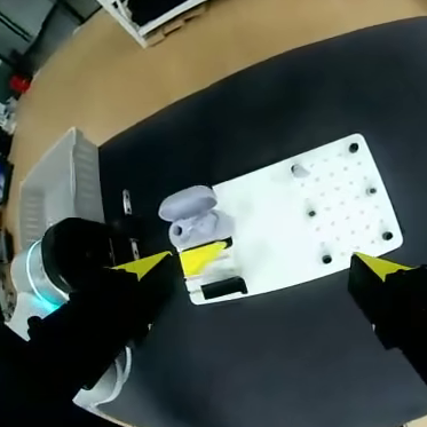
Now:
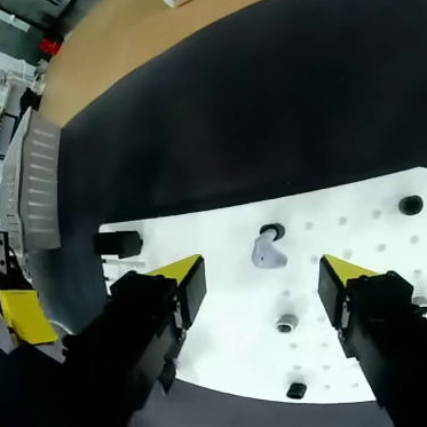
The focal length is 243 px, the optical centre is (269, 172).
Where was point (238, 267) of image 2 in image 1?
[279, 195]
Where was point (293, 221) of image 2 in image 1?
[303, 167]
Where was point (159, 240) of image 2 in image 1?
[226, 196]
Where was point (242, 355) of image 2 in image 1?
[287, 250]
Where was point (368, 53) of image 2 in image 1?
[326, 90]
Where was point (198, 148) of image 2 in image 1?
[245, 143]
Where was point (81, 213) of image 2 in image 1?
[139, 204]
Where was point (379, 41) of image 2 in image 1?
[331, 84]
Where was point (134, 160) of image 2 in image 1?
[196, 156]
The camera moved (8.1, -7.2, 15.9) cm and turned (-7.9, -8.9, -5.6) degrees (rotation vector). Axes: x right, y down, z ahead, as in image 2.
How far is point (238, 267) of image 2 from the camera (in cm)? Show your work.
In image 1: (279, 195)
Lens distortion: too large to triangulate
Estimated depth: about 14.9 cm
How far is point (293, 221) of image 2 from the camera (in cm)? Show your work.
In image 1: (303, 167)
Lens distortion: small
Corrected for the turn = (303, 167) rotated by (7.9, 8.9, 5.6) degrees = (345, 138)
Shift in y = 138 - 221 = -83 px
Pixels from centre = 138 - 172 = -34 px
Depth = (focal length * move down - pixels from centre * move ahead) / shift = (243 * (-7.2) - (-34) * 15.9) / (-83) = (-1749.6 - (-540.6)) / (-83) = -1209 / (-83) = 14.6 cm
